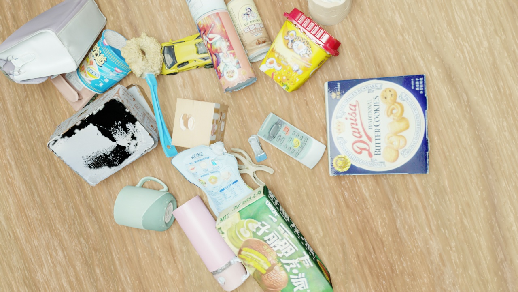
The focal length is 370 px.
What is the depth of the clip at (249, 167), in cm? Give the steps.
Opposite edges: (231, 148), (272, 174)
True span ≈ 9.7 cm
Apparent span = √((272 - 231)² + (174 - 148)²) = 49 px
Distance = focal length · true span / apparent span = 370 · 9.7 / 49 = 73.2 cm
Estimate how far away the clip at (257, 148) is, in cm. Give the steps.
Opposite edges: (252, 135), (262, 161)
True span ≈ 5.7 cm
Apparent span = √((262 - 252)² + (161 - 135)²) = 28 px
Distance = focal length · true span / apparent span = 370 · 5.7 / 28 = 75.3 cm
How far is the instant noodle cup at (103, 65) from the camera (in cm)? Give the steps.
Opposite edges: (125, 38), (90, 90)
True span ≈ 13.2 cm
Apparent span = √((125 - 90)² + (90 - 38)²) = 63 px
Distance = focal length · true span / apparent span = 370 · 13.2 / 63 = 77.5 cm
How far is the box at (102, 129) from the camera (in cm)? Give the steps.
Opposite edges: (64, 162), (149, 105)
True span ≈ 21.5 cm
Apparent span = √((149 - 64)² + (162 - 105)²) = 102 px
Distance = focal length · true span / apparent span = 370 · 21.5 / 102 = 78.0 cm
